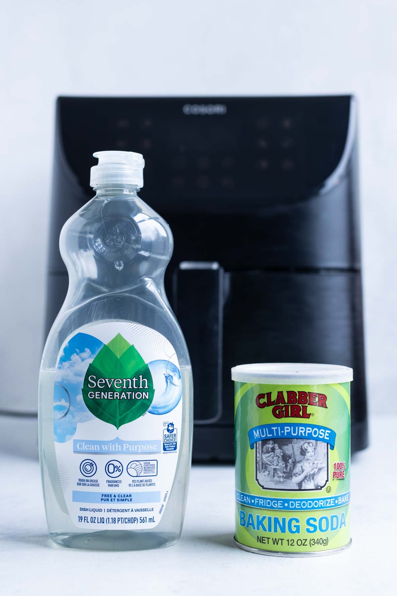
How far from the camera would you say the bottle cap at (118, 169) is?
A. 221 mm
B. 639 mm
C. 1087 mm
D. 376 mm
B. 639 mm
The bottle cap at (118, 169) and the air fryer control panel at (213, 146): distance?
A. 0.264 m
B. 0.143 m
A. 0.264 m
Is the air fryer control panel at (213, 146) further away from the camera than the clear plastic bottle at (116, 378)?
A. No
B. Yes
B. Yes
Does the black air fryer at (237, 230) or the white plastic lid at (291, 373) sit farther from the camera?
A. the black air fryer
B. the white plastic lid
A. the black air fryer
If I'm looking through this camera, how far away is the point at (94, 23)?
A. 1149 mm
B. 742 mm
A. 1149 mm
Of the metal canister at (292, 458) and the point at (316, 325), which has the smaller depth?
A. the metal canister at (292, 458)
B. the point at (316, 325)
A. the metal canister at (292, 458)
